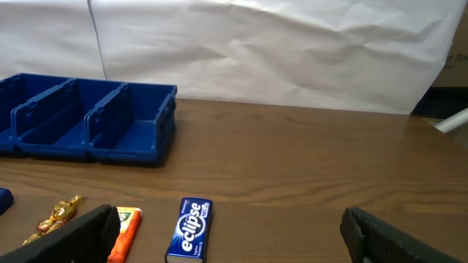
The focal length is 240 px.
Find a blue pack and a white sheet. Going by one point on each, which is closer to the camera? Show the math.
Blue pack: pixel (187, 247), depth ≈ 23.5 cm
White sheet: pixel (338, 54), depth ≈ 55.5 cm
Comparison: 23.5 < 55.5
Answer: blue pack
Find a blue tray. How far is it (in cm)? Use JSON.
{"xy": [78, 117], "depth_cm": 46.0}
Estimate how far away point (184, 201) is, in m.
0.29
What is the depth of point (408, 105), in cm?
62.6
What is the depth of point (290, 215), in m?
0.31
